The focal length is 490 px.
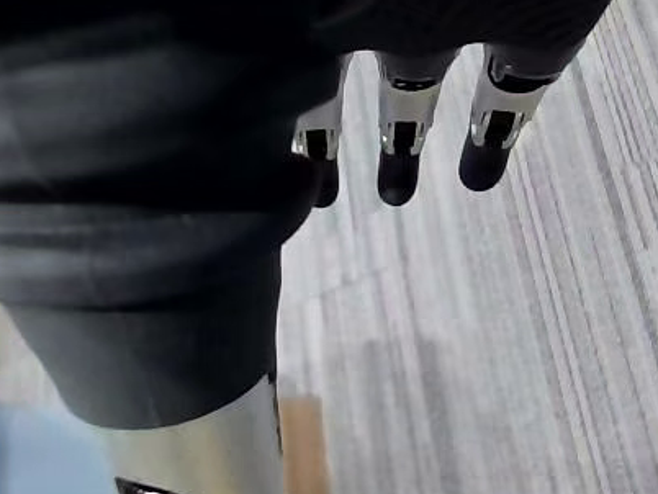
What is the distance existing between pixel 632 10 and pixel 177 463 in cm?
68.2

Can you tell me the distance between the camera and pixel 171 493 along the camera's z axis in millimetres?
61

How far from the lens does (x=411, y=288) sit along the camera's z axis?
2.293 ft

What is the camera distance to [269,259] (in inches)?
2.43

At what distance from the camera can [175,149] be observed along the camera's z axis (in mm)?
50

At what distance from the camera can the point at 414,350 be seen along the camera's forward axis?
0.674 m

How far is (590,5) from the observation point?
0.075m

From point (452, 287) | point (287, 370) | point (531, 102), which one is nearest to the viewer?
point (531, 102)

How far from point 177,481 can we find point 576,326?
56.4 centimetres

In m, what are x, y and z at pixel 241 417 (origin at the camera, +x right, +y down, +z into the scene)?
(-0.011, 0.022, 0.062)

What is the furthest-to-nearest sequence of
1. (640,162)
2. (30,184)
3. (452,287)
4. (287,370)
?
(287,370) → (452,287) → (640,162) → (30,184)

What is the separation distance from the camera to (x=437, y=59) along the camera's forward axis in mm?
118

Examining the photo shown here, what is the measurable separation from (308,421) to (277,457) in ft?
2.434

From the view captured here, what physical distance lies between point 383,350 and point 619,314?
30.4 cm

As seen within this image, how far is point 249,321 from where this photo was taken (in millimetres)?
61

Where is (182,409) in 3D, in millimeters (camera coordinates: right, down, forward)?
(-18, 20, 58)

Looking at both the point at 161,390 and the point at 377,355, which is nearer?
the point at 161,390

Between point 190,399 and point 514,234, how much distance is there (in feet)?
1.986

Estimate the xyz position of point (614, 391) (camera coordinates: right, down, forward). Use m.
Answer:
(0.294, 0.149, 0.503)

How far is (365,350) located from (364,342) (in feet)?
0.042

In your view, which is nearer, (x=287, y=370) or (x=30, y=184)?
(x=30, y=184)

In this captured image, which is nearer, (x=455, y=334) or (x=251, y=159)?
(x=251, y=159)

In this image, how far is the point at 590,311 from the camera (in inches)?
21.14
